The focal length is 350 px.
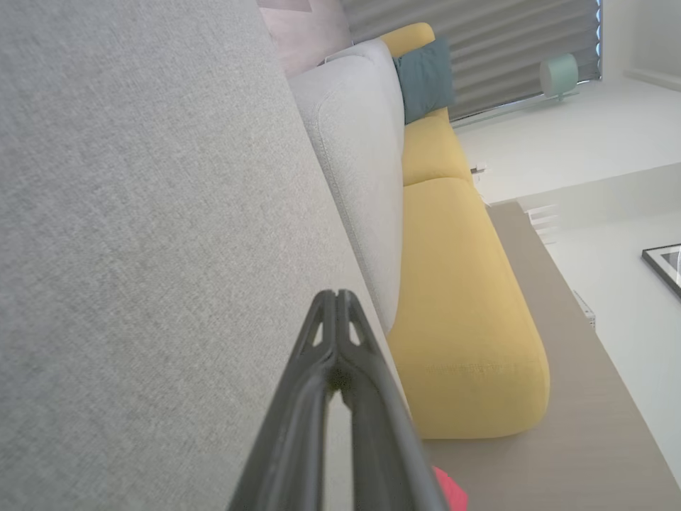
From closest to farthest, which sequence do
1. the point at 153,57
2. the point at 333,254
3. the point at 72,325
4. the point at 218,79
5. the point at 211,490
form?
the point at 72,325
the point at 211,490
the point at 153,57
the point at 218,79
the point at 333,254

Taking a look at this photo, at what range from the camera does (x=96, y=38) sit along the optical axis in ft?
0.498

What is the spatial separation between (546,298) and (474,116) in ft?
9.061

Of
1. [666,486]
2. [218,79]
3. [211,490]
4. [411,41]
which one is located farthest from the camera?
[411,41]

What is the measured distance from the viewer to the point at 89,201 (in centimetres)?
13.4

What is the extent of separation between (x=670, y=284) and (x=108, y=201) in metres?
2.003

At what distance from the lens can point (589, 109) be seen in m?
2.685

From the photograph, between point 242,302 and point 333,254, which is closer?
point 242,302

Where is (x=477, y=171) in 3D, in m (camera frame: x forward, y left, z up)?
(2.368, -0.918, 0.565)

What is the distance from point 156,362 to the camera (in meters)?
0.148

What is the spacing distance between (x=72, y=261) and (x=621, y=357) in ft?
5.451

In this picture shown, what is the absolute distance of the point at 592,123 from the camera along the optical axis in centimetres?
246.0

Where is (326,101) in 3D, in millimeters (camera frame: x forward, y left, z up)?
(664, 26, 291)

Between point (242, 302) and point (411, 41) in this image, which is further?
point (411, 41)

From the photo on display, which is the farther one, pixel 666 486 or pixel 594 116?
pixel 594 116

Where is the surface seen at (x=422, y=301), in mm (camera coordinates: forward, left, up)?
(977, -230, -129)

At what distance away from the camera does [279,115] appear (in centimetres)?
32.7

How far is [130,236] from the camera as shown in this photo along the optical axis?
0.483 feet

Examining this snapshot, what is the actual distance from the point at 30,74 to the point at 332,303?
139 mm

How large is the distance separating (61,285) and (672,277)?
6.647 feet

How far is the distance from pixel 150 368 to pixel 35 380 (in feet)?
0.141

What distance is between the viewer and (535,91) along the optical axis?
10.961 ft

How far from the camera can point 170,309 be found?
15.9cm
